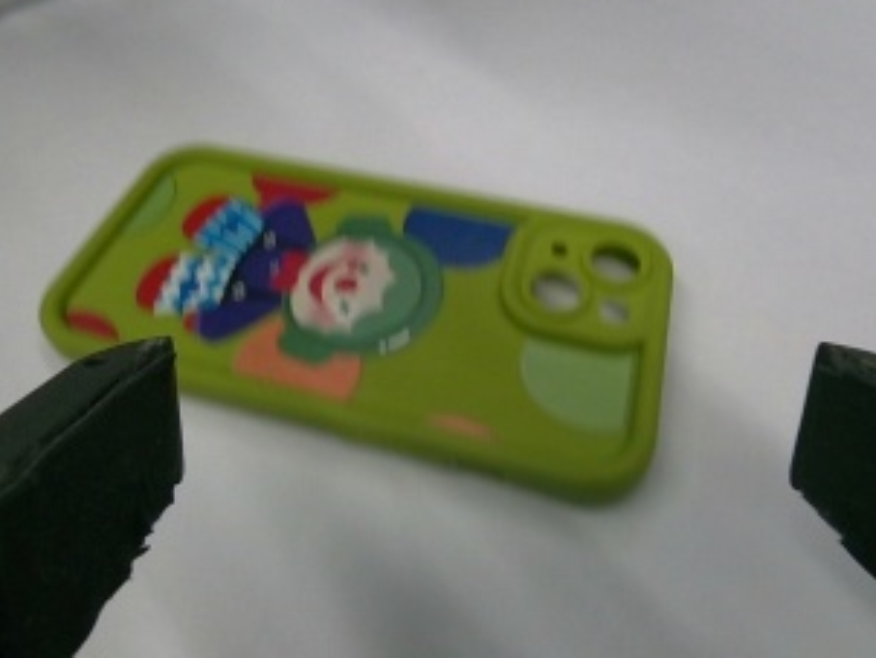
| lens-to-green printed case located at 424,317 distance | 15.2 cm |
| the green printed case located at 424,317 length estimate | 14.9 cm |
